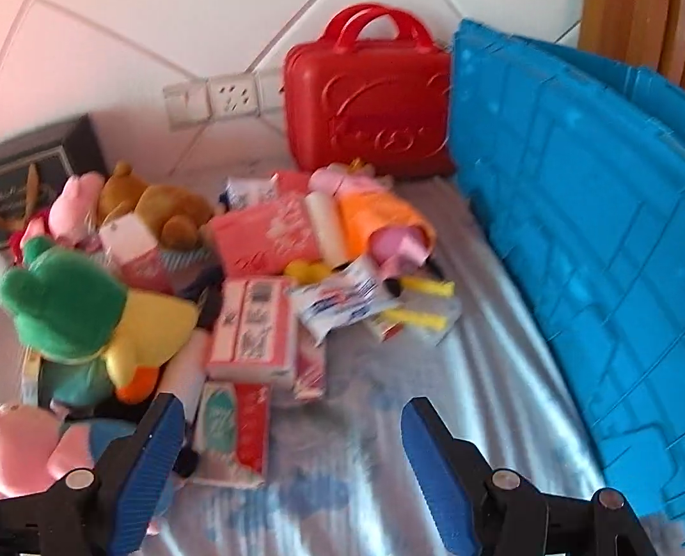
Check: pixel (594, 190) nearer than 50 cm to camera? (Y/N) Y.
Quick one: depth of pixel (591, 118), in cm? 24.4 cm.
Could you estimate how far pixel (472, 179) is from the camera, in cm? Estimated at 46.9 cm.
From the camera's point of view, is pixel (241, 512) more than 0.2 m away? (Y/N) Y.
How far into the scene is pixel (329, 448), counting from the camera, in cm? It's roughly 34.1 cm from the lens.
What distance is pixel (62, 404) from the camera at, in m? Roughly 0.305 m.
